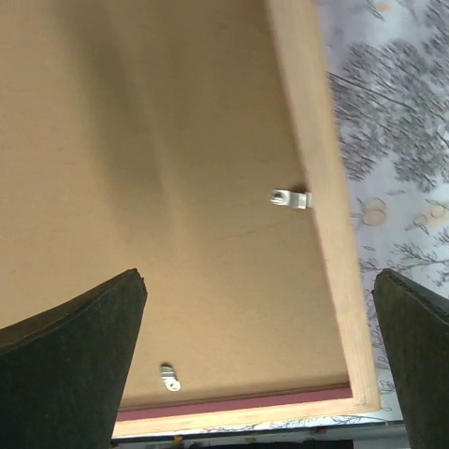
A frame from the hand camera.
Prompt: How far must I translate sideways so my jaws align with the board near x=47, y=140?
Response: Just about 3.9 inches left.

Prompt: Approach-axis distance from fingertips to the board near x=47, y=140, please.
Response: 2.8 inches along the approach axis.

